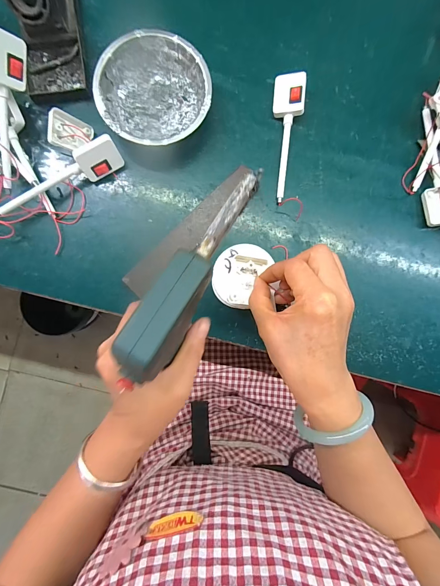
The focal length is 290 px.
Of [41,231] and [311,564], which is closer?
[311,564]

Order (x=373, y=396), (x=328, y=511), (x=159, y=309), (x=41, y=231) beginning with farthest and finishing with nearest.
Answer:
(x=373, y=396), (x=41, y=231), (x=328, y=511), (x=159, y=309)

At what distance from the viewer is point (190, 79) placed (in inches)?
13.72

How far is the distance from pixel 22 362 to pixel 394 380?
112.9cm

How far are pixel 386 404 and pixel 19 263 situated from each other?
1.197m

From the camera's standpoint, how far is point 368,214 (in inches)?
14.57

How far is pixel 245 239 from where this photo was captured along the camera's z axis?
0.360m

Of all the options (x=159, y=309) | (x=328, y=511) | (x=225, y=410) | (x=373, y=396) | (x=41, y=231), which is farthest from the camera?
(x=373, y=396)

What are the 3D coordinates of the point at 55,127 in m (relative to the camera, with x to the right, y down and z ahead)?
(-0.184, -0.185, 0.324)

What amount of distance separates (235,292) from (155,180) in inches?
7.26

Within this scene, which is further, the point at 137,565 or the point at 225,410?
the point at 225,410

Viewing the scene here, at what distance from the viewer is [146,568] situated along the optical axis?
18.7 cm

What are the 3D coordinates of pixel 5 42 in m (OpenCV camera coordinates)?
(-0.214, -0.250, 0.288)

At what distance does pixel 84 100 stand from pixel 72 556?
1.602ft

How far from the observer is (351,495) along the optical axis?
10.25 inches

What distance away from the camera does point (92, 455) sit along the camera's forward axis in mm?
260

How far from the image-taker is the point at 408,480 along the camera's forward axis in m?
0.667

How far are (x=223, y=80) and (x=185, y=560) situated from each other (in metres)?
0.476

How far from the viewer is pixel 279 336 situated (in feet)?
0.762

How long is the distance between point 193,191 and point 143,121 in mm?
102

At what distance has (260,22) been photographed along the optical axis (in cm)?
37.2

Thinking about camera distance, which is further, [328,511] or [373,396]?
[373,396]

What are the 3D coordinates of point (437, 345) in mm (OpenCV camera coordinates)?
(276, 66, 366)
